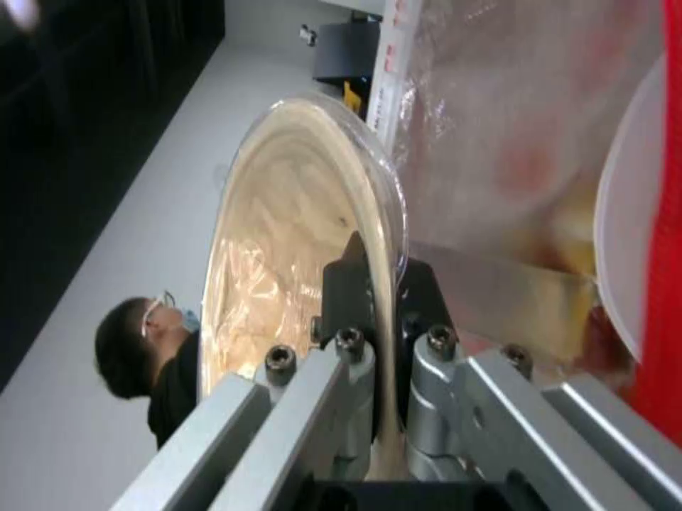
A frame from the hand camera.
- camera range to the surface at x=142, y=25: 358 cm
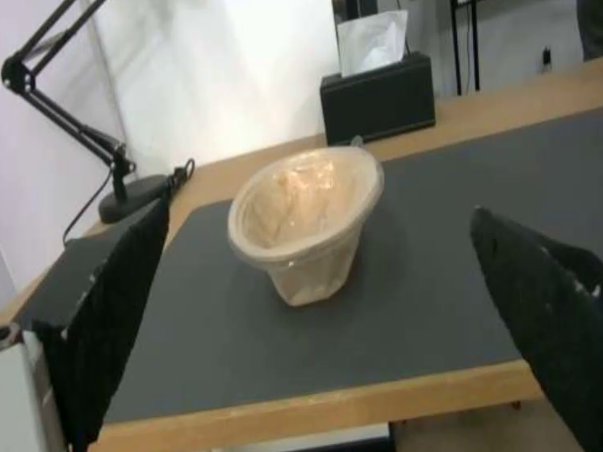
- camera range to the surface at x=56, y=142: 94 cm
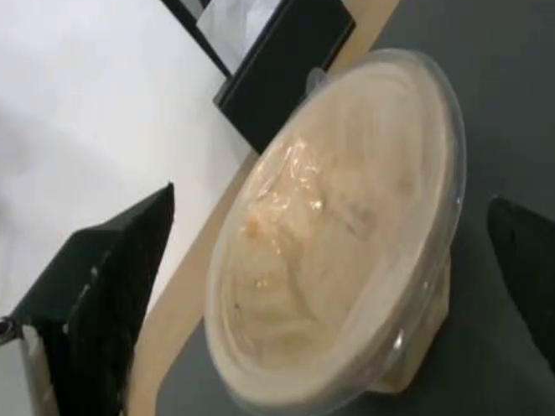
- camera range to the surface at x=14, y=344: 7 cm
